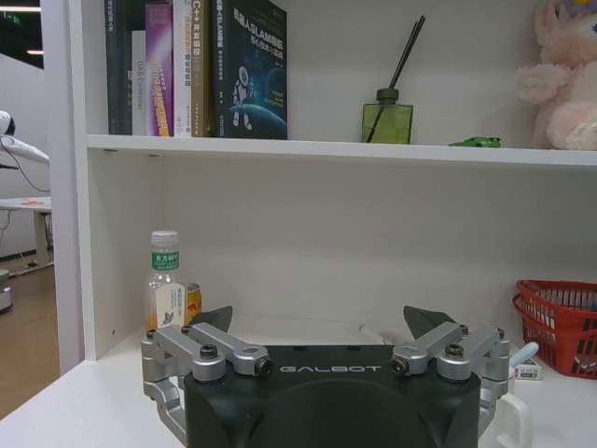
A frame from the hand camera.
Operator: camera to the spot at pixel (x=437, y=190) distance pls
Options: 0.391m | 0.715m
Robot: 0.715m
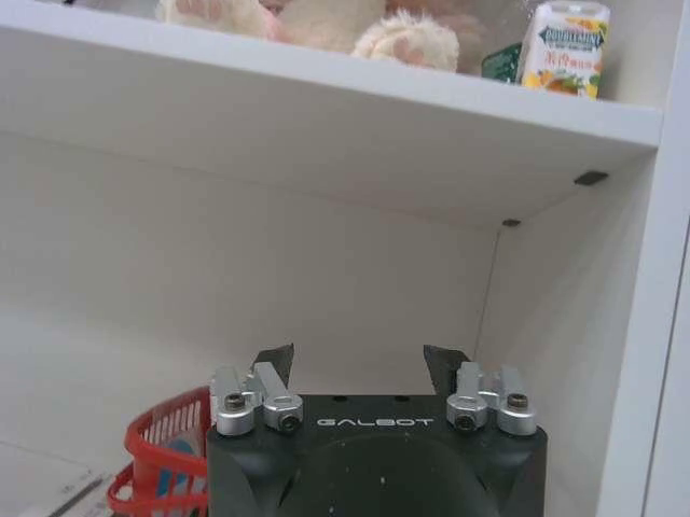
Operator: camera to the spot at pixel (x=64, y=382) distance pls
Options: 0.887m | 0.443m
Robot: 0.443m
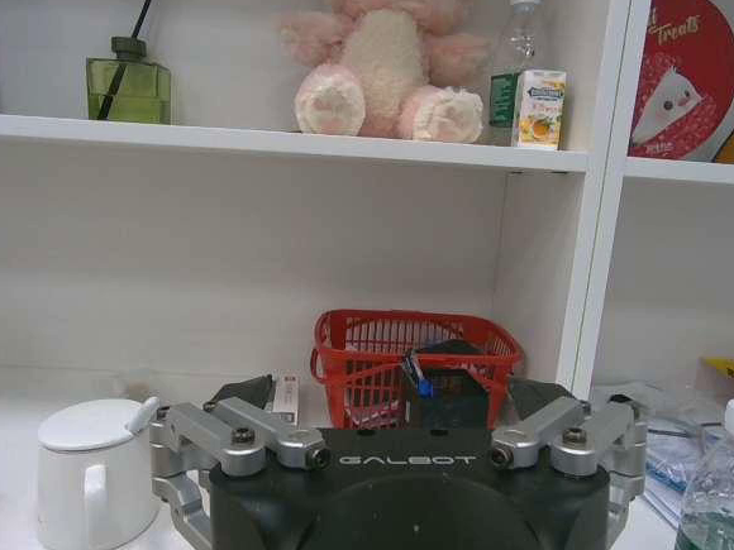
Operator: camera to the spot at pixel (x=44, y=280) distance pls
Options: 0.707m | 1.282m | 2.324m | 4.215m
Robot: 0.707m
